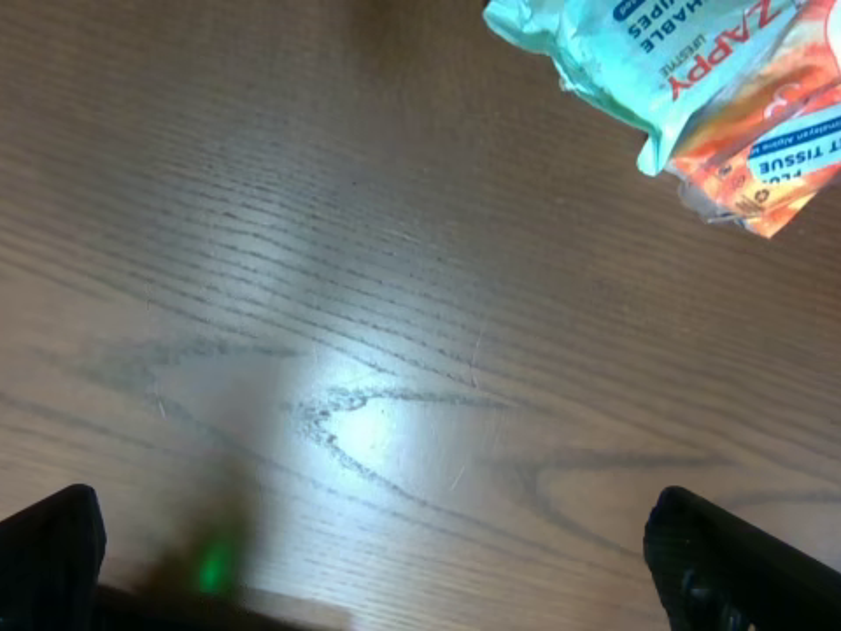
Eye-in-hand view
Q: Is it wrong to say that the orange packet at (806, 114) sits right of the teal pack from the camera's point of view?
A: no
Q: If someone looks at a mirrored copy of this photo, which side, left or right, should they search for the teal pack?
A: left
